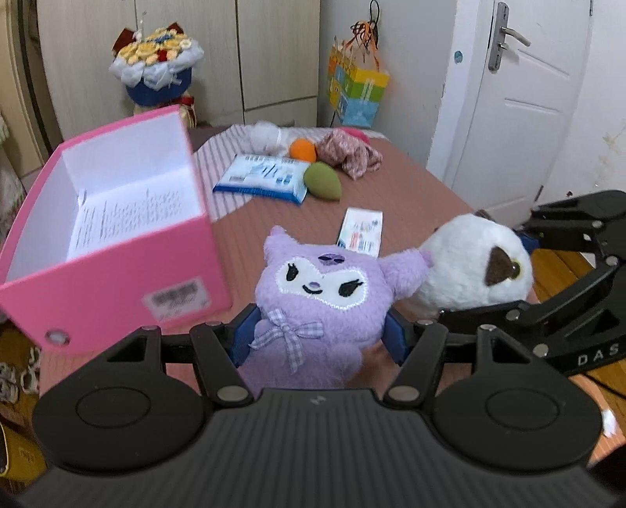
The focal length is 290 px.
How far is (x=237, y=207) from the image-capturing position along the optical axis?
35.9cm

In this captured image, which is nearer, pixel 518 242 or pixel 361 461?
pixel 361 461

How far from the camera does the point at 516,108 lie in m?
0.74

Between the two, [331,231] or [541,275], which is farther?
[541,275]

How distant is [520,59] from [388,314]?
980mm

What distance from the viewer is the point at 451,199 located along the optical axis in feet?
1.31

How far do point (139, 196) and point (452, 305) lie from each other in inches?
16.10

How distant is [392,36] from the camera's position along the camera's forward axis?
0.69m

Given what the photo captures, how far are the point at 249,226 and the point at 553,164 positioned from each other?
1.54 m

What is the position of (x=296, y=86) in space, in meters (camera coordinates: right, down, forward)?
(-0.079, -0.640, 1.084)

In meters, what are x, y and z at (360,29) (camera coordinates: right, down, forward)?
(0.137, -0.650, 0.717)

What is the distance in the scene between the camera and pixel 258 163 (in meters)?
0.40

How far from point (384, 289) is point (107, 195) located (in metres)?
0.43

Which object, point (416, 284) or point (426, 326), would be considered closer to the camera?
point (426, 326)

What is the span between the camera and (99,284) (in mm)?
160

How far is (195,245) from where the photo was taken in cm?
18.3

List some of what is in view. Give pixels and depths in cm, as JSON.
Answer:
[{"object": "pink box", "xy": [117, 250], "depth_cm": 15.4}, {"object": "bed", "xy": [411, 195], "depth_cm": 39.6}, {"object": "purple plush", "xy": [325, 309], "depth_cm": 13.2}]

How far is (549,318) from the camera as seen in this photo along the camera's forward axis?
9.5 cm
